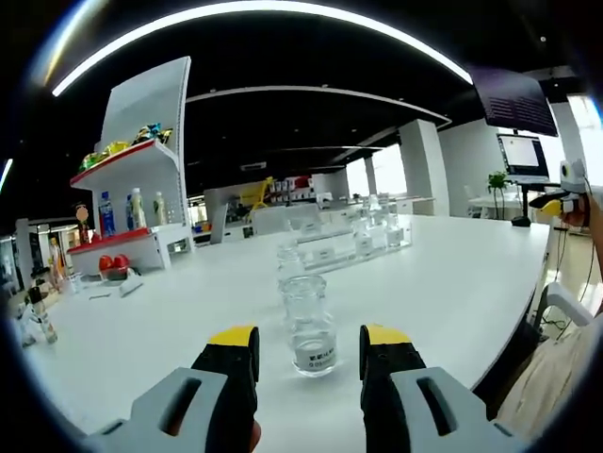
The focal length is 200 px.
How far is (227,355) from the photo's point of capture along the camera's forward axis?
71 millimetres

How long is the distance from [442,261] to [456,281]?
0.347 ft

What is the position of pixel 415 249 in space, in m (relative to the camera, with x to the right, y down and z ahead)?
(0.285, 0.052, 0.475)

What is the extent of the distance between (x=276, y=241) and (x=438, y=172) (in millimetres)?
4414

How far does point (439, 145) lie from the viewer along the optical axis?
146.50 inches

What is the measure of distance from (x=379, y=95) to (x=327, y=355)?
12.737 ft

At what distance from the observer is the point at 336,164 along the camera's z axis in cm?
589.9

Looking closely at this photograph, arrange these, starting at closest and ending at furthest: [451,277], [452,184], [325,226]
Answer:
1. [451,277]
2. [325,226]
3. [452,184]

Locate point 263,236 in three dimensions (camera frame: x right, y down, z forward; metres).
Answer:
(-0.273, 0.040, 1.202)

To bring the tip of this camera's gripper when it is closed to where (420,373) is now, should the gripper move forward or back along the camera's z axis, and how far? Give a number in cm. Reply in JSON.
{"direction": "back", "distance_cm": 8.1}

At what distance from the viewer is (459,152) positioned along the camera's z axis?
3765 mm

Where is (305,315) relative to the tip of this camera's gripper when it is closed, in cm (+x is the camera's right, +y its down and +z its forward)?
(0.1, 1.7, 2.3)

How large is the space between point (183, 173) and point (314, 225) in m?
0.88

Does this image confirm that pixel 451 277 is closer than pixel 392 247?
Yes

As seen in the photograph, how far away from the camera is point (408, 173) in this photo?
14.041ft

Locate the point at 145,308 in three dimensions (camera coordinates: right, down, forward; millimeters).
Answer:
(-345, 166, 293)

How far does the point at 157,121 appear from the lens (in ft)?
2.61

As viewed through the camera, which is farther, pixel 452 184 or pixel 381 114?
pixel 452 184

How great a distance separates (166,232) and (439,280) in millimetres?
896

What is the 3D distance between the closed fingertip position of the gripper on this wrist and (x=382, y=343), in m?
0.06

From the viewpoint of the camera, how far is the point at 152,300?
333 mm

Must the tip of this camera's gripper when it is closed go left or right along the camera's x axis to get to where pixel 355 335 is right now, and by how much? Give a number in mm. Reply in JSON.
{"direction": "right", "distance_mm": 57}

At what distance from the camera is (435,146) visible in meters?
3.68

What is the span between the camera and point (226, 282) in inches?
17.17

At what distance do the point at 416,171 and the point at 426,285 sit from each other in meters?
4.64

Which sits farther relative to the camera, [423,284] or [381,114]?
[381,114]

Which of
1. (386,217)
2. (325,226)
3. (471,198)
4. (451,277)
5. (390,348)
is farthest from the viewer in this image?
(471,198)
